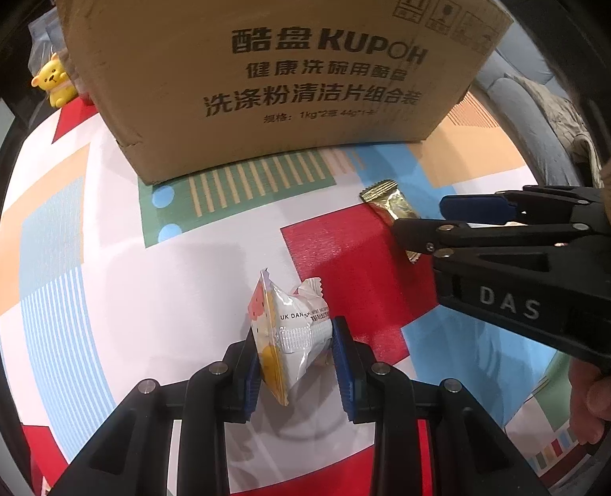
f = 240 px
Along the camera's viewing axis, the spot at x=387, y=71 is 0.10 meters out.
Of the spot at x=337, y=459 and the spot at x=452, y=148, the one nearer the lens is the spot at x=337, y=459.
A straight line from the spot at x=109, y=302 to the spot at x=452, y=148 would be 0.32 meters long.
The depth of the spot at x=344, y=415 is 0.12 meters.
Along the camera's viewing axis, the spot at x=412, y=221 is 0.12 meters out.
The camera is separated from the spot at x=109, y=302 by 0.11 meters.
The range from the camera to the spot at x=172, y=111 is 0.09 meters.
